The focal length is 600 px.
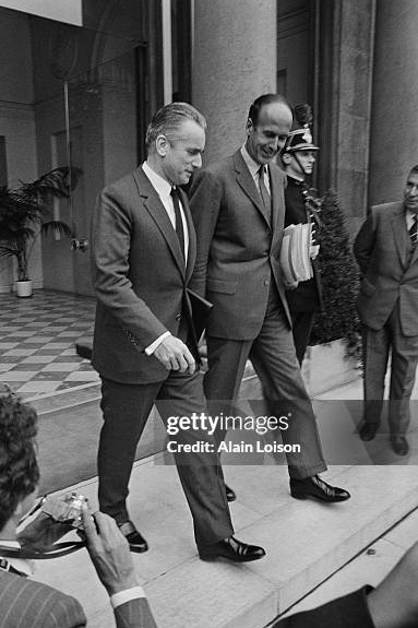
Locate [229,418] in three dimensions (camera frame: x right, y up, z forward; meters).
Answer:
(0.11, -0.54, 3.08)

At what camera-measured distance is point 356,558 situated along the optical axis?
108 inches

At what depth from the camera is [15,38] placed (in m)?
9.60

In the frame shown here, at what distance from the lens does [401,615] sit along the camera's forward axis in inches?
50.4

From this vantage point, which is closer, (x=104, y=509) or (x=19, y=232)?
(x=104, y=509)

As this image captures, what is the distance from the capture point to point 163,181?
232 cm

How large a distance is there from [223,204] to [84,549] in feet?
5.44

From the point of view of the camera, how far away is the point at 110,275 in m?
2.15

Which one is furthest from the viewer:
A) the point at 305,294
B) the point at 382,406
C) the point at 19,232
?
the point at 19,232

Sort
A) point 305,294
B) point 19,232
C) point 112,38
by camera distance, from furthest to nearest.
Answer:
point 19,232 → point 112,38 → point 305,294

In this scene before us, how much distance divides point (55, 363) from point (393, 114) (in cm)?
427

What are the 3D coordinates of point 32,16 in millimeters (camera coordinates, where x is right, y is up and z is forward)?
(-2796, 4692, 9476)

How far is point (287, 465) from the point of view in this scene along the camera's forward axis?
129 inches

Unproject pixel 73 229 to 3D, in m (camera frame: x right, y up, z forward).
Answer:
(-1.48, 0.92, 6.54)

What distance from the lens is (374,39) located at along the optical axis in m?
6.50

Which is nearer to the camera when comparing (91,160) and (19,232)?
(91,160)

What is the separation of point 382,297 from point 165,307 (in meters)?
1.69

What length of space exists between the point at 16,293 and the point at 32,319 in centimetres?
254

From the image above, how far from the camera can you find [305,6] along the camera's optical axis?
6.96 m

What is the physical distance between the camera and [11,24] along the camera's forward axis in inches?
372

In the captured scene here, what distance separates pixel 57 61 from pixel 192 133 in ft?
25.4

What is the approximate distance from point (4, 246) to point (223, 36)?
7252mm

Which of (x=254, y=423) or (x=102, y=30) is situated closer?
(x=254, y=423)
